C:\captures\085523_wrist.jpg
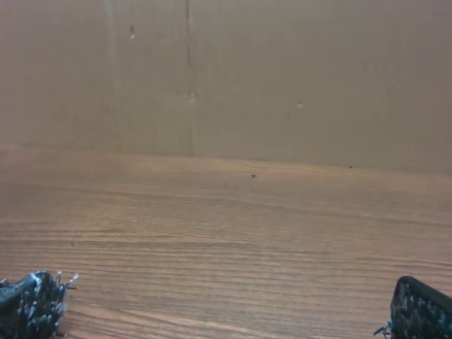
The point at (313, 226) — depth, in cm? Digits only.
43.9
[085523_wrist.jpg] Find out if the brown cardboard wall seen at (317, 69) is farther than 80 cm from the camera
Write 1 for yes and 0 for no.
0
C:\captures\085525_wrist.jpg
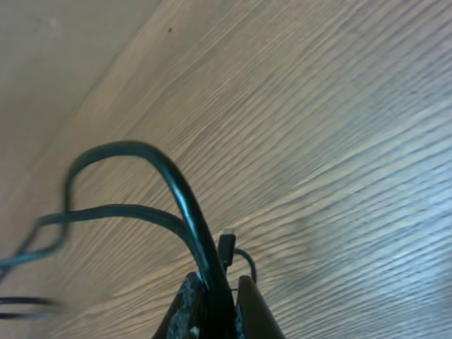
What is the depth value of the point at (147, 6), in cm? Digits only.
51.8
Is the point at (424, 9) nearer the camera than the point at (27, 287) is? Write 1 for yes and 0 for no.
1
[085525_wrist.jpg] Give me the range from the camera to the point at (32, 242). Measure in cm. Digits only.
68.0
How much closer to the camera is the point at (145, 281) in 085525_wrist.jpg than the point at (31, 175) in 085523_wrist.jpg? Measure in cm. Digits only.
15.5
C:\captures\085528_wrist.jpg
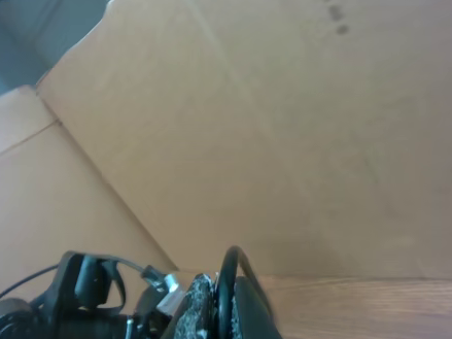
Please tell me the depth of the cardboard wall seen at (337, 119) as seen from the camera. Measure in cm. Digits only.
53.6
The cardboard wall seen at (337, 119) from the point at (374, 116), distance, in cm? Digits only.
5.7
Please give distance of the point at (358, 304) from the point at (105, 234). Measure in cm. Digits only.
80.8
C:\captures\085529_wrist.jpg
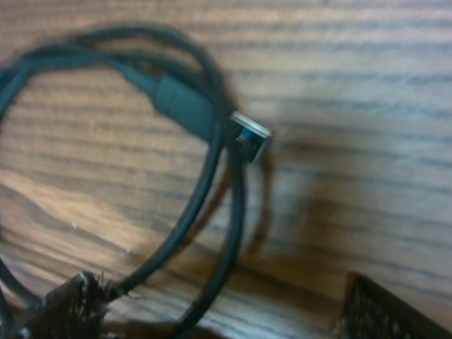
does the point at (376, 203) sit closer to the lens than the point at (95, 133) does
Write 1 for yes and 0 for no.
1
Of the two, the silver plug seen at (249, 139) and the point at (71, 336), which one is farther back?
silver plug seen at (249, 139)
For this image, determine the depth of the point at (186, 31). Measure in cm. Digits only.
11.5
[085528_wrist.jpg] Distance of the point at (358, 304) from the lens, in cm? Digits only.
70.2
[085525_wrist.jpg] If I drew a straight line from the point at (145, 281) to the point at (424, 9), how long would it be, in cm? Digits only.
40.4
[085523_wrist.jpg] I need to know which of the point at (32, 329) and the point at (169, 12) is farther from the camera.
point at (169, 12)
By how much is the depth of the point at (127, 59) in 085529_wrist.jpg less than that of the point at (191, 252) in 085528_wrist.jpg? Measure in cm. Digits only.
96.7
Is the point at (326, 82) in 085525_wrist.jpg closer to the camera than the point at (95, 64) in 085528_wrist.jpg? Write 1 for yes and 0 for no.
1
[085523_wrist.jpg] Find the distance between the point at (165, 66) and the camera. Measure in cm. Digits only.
59.2
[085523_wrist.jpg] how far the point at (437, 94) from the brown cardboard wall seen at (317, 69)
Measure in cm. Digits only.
19.8
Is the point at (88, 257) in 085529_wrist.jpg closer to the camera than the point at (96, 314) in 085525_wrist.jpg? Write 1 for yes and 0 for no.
1
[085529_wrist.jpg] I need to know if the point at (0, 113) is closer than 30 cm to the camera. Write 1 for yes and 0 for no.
1
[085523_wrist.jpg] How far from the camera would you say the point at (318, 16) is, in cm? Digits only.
52.2
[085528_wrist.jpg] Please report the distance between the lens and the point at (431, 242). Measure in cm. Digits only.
59.4
